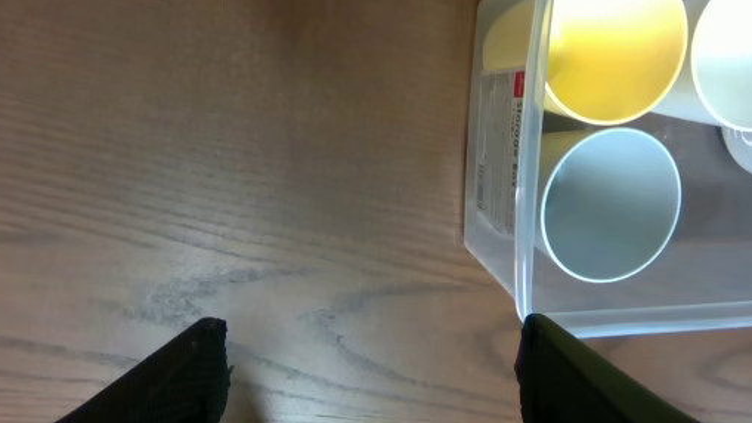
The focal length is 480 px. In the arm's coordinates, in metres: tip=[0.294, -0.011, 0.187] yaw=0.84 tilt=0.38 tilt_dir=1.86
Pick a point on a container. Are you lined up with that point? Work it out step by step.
Container: pixel (737, 274)
Where the gripper would land: (294, 183)
Offset right in the picture ≈ 0.323 m
Offset up in the picture ≈ -0.074 m
Picture right, in the arm's axes = (cos(yaw), sin(yaw)) = (cos(0.84), sin(0.84)) = (0.667, 0.745)
Picture up, in the arm's axes = (-sin(yaw), cos(yaw)) = (-0.745, 0.667)
Move = offset right · picture right + offset up · picture up = 0.323 · (0.667, 0.745) + (-0.074) · (-0.745, 0.667) = (0.271, 0.191) m
New position = tip + move = (0.294, -0.011) + (0.271, 0.191) = (0.565, 0.180) m
Distance to move = √(0.271² + 0.191²) = 0.332 m
Lined up (within 0.02 m)? 0.332 ≥ 0.02, so no
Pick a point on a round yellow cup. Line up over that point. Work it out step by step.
Round yellow cup: pixel (619, 19)
Where the gripper would land: (294, 183)
Offset right in the picture ≈ 0.166 m
Offset up in the picture ≈ 0.092 m
Picture right, in the arm's axes = (cos(yaw), sin(yaw)) = (cos(0.84), sin(0.84)) = (0.667, 0.745)
Picture up, in the arm's axes = (-sin(yaw), cos(yaw)) = (-0.745, 0.667)
Move = offset right · picture right + offset up · picture up = 0.166 · (0.667, 0.745) + 0.092 · (-0.745, 0.667) = (0.042, 0.185) m
New position = tip + move = (0.294, -0.011) + (0.042, 0.185) = (0.336, 0.174) m
Distance to move = √(0.042² + 0.185²) = 0.190 m
Lined up before moving (within 0.02 m)? 0.190 ≥ 0.02, so no
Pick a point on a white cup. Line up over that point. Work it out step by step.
White cup: pixel (610, 179)
Where the gripper would land: (294, 183)
Offset right in the picture ≈ 0.174 m
Offset up in the picture ≈ 0.007 m
Picture right, in the arm's axes = (cos(yaw), sin(yaw)) = (cos(0.84), sin(0.84)) = (0.667, 0.745)
Picture up, in the arm's axes = (-sin(yaw), cos(yaw)) = (-0.745, 0.667)
Move = offset right · picture right + offset up · picture up = 0.174 · (0.667, 0.745) + 0.007 · (-0.745, 0.667) = (0.111, 0.134) m
New position = tip + move = (0.294, -0.011) + (0.111, 0.134) = (0.405, 0.123) m
Distance to move = √(0.111² + 0.134²) = 0.174 m
Lined up before moving (within 0.02 m)? 0.174 ≥ 0.02, so no
